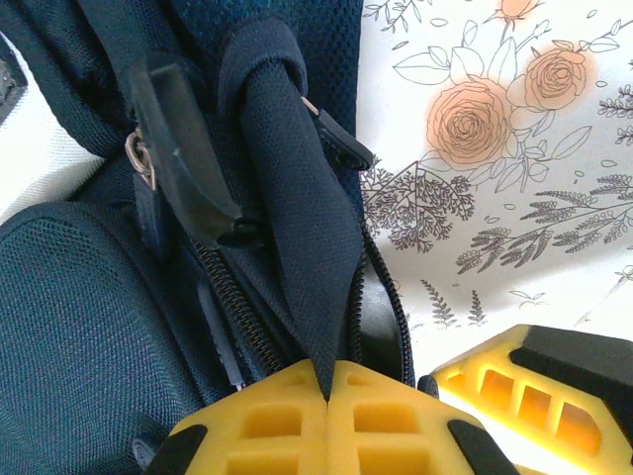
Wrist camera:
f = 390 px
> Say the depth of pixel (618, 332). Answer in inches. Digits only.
8
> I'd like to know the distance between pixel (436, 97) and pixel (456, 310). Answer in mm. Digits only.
113
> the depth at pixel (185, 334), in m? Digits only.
0.13
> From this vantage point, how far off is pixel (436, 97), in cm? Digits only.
18
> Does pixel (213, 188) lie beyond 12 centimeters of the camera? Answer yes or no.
no
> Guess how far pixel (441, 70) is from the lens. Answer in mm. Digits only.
178
